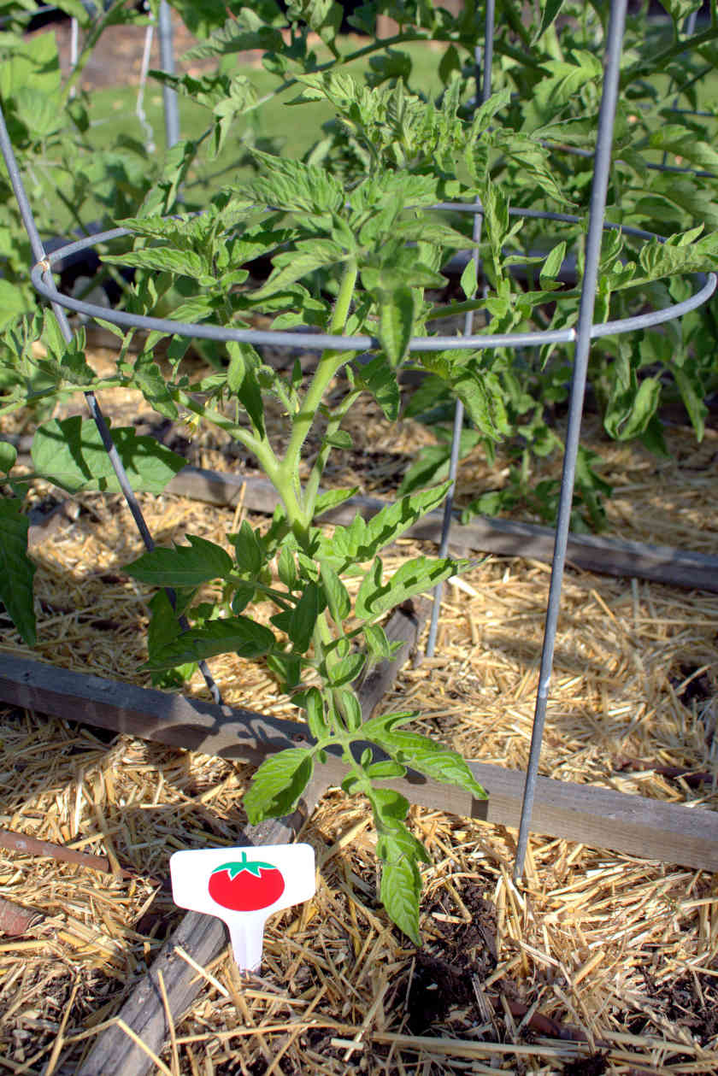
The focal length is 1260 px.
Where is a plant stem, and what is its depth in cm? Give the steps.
Pixel: (318, 391)
Edges: (305, 527), (352, 258)
Size in the image = √((352 − 305)² + (527 − 258)²) = 273 px
Real size ≈ 13.5 cm
Distance from the camera = focal length × real size ÷ size in the image = 1260 × 13.5 ÷ 273 = 62.3 cm
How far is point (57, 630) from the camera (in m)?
0.905
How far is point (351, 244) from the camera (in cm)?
54.0
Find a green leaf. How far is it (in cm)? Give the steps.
Pixel: (91, 460)
Edges: (32, 448), (181, 469)
Size in the image = √((181 − 32)² + (469 − 448)²) = 150 px
Real size ≈ 8.5 cm
Distance from the camera = focal length × real size ÷ size in the image = 1260 × 8.5 ÷ 150 = 71.4 cm
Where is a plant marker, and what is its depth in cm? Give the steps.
Pixel: (244, 889)
Edges: (173, 892), (315, 884)
Size in the image = √((315 − 173)² + (892 − 884)²) = 142 px
Real size ≈ 7.1 cm
Distance from the camera = focal length × real size ÷ size in the image = 1260 × 7.1 ÷ 142 = 63.0 cm
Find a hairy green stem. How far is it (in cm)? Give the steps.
Pixel: (233, 432)
Edges: (174, 389), (278, 465)
Size in the image = √((278 − 174)² + (465 − 389)²) = 129 px
Real size ≈ 6.5 cm
Distance from the camera = focal length × real size ÷ size in the image = 1260 × 6.5 ÷ 129 = 63.5 cm
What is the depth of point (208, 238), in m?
0.582
